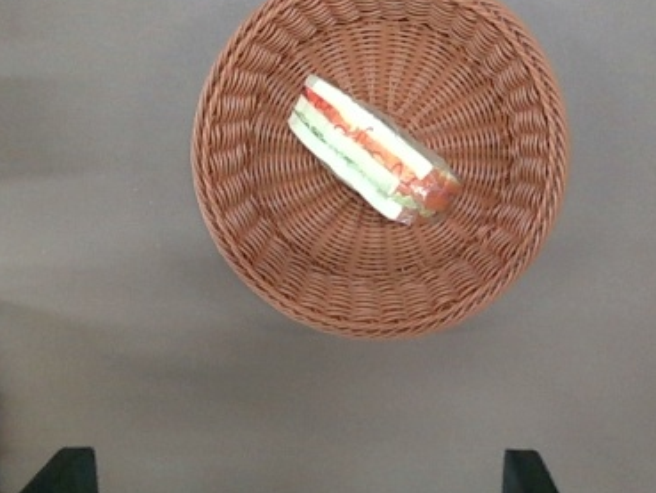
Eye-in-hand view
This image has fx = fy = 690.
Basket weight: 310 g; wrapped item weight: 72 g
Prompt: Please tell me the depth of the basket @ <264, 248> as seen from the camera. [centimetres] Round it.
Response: Approx. 58 centimeters

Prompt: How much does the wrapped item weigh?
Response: 72 g

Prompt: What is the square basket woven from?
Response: The basket is round, not square; it looks like brown wicker.

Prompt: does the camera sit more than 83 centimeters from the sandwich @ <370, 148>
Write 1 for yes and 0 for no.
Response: 0

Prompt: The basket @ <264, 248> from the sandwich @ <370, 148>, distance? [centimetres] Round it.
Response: Approx. 14 centimeters

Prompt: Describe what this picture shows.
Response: A round brown wicker basket holding a wrapped sandwich-like item sits on a plain gray surface, with two dark gripper tips at the bottom edge.

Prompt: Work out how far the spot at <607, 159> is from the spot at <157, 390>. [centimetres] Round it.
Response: Approx. 45 centimeters

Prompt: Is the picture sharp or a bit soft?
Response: It is a bit soft, with fine details slightly blurred.

